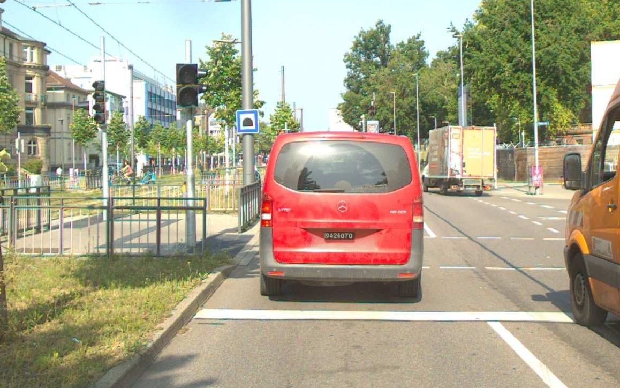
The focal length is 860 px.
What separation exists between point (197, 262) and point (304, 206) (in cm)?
365

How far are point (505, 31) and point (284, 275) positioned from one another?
64861 mm

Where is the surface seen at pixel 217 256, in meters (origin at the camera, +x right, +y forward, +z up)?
(-1.40, 13.19, -0.90)

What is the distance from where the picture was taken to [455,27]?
2959 inches

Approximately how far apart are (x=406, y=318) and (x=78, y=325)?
3.20 meters

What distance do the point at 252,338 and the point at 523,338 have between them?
7.93ft

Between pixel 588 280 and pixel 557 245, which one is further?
pixel 557 245

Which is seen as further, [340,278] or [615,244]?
[340,278]

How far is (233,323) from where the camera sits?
27.5 feet

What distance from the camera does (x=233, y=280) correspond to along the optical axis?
37.2ft

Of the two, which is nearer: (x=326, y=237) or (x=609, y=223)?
(x=609, y=223)

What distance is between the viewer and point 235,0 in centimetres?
2385

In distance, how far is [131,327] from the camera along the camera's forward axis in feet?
24.7

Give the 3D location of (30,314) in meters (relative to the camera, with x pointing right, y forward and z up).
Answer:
(-2.60, 8.23, -1.06)

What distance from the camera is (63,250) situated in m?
15.3

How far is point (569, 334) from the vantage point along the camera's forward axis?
786 centimetres

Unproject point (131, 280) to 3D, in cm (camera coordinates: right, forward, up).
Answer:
(-215, 1060, -99)

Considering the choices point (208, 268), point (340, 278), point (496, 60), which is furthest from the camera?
point (496, 60)

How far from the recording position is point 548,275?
12086 millimetres

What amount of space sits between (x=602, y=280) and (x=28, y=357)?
499 cm

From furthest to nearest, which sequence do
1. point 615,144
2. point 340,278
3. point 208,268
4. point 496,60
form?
point 496,60 → point 208,268 → point 340,278 → point 615,144

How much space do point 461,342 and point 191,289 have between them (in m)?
3.56

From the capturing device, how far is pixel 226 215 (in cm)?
2427
